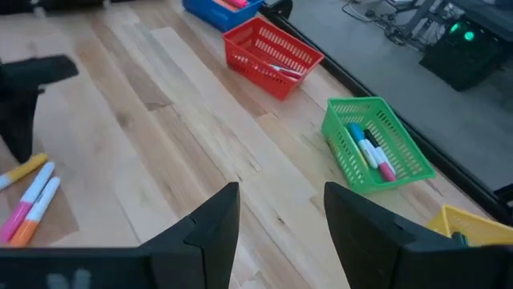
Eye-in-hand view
How much more must the gripper move forward for its fingers to be level with the green basket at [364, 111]?
Answer:
Approx. 0.338 m
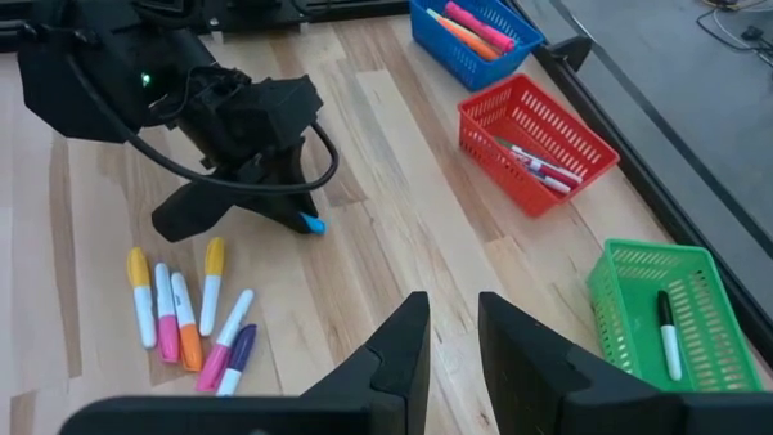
How much more must the gripper move forward for its fingers to be level with the green basket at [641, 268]?
Answer:
Approx. 0.285 m
